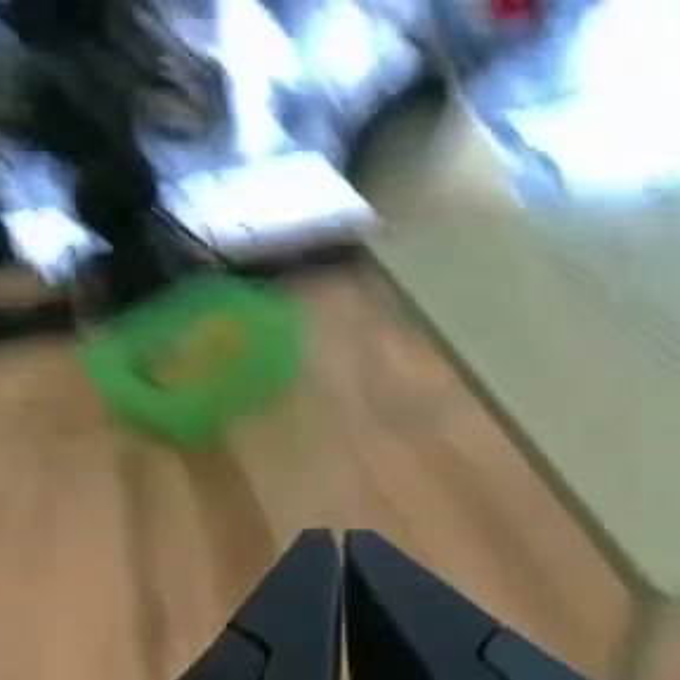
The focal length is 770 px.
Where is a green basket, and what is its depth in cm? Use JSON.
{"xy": [182, 414], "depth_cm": 53.2}
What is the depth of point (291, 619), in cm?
7.5
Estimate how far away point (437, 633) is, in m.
0.073
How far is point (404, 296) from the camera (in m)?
0.434
